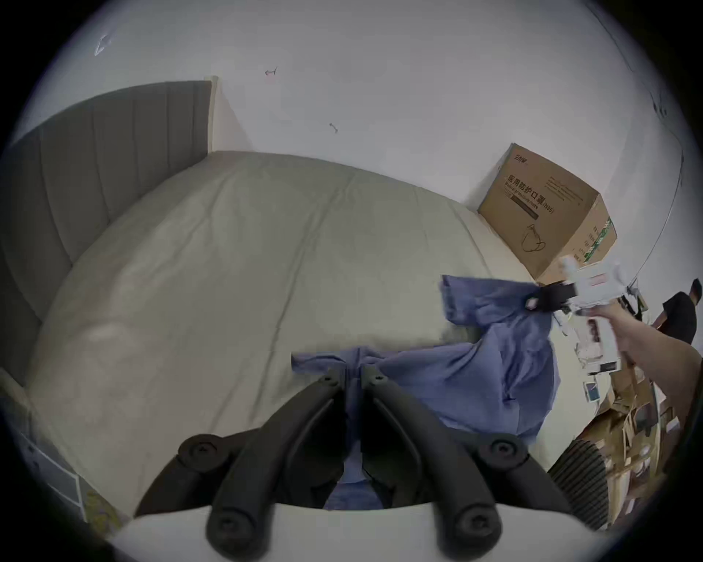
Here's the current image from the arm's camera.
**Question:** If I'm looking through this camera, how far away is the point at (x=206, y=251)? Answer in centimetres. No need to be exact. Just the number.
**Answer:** 31

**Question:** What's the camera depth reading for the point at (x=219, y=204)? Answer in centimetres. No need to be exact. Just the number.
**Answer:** 42

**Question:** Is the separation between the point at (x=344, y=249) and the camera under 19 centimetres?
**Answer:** No.

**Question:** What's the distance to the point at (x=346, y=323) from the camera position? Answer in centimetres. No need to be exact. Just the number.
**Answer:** 30

